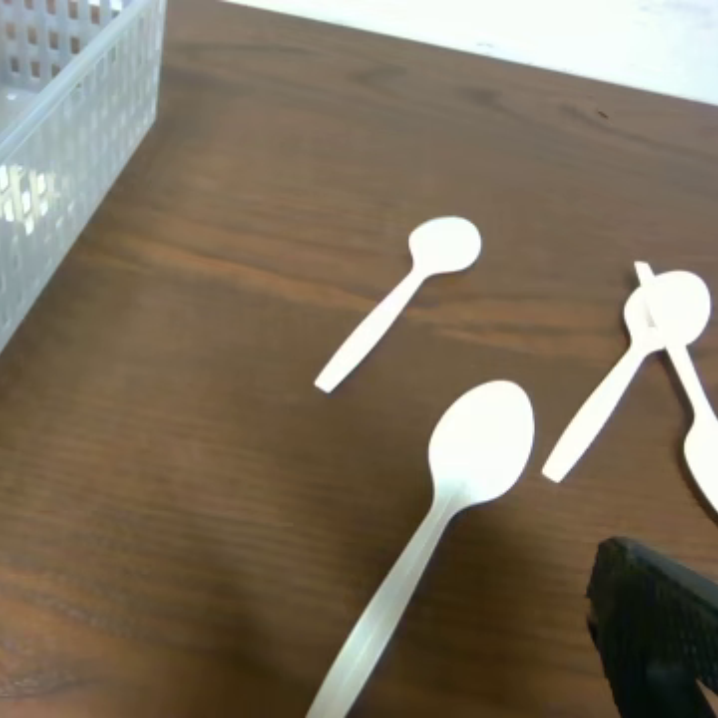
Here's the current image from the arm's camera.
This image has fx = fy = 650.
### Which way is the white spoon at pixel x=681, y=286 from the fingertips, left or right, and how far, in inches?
From here, 8.9 inches right.

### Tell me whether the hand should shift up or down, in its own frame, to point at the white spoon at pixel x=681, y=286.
Go down.

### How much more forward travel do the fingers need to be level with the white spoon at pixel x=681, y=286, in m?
0.271 metres in the pointing direction.

